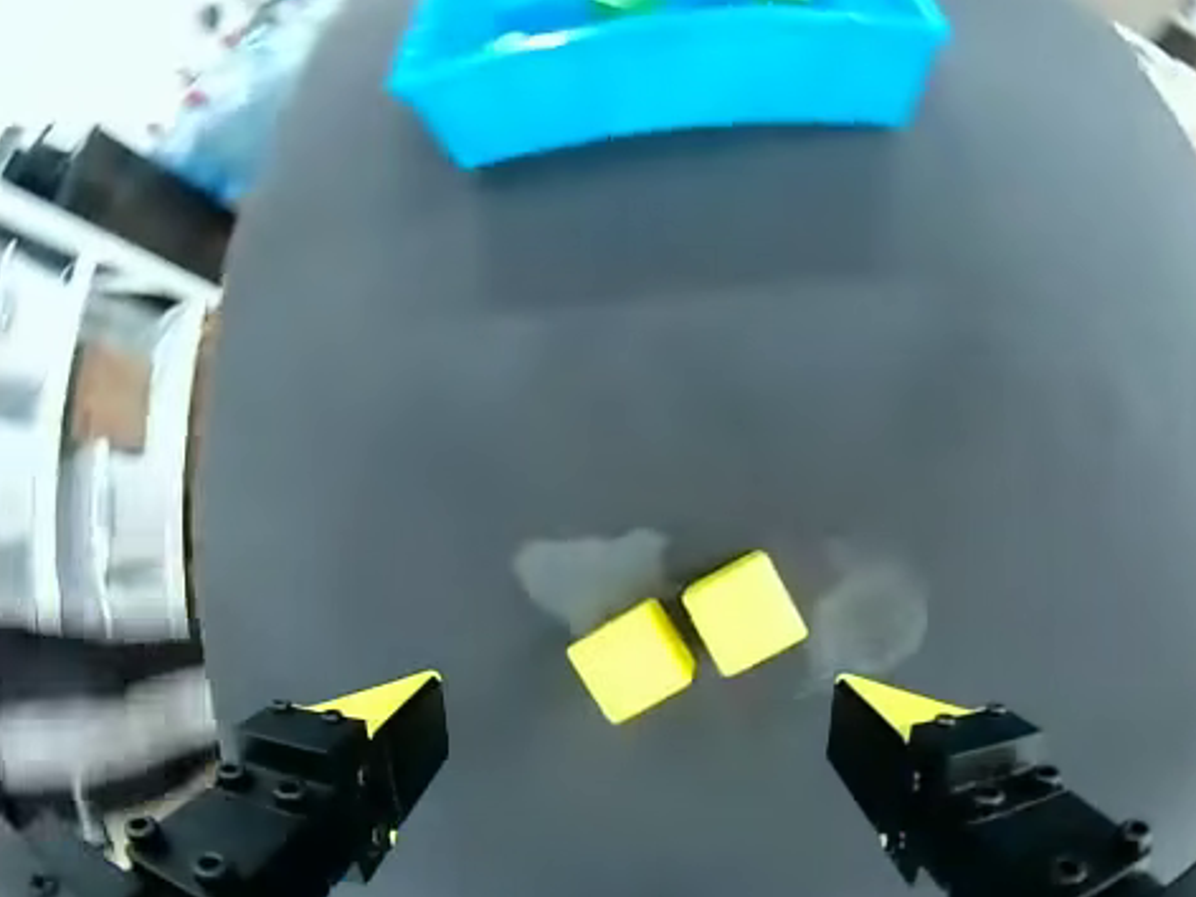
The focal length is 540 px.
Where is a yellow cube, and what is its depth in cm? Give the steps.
Position in the image: (637, 660)
Opposite edges: (587, 690), (677, 636)
Apparent size = √((677 − 587)² + (690 − 636)²) = 105 px
Physical size ≈ 3.5 cm
Distance from the camera = focal length × physical size / apparent size = 540 × 3.5 / 105 = 18.0 cm
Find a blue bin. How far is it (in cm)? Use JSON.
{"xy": [513, 69], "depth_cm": 15.9}
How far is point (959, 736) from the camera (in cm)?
7.4
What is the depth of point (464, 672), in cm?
20.6
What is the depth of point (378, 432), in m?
0.223
